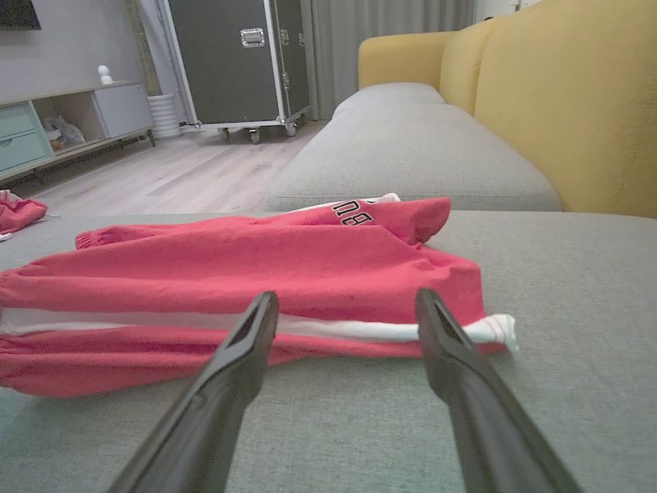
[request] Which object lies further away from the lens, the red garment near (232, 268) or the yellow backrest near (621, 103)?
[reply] The yellow backrest.
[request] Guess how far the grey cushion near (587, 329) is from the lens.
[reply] 21.5 centimeters.
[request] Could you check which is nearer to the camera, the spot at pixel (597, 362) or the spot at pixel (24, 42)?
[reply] The spot at pixel (597, 362).
